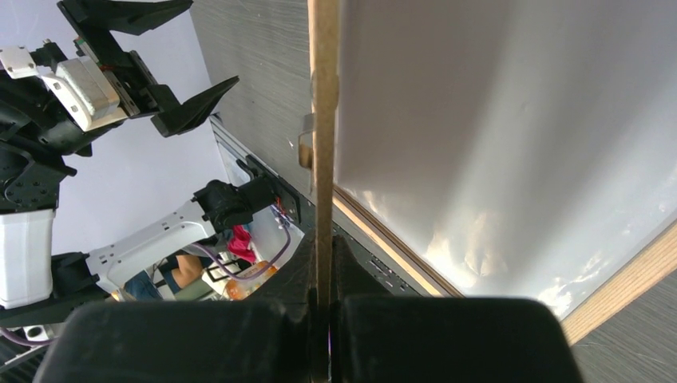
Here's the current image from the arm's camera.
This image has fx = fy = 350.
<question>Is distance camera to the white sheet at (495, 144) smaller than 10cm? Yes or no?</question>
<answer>no</answer>
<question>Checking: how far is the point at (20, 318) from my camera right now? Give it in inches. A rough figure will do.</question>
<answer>about 18in</answer>
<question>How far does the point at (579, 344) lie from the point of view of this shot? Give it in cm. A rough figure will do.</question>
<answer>about 28cm</answer>
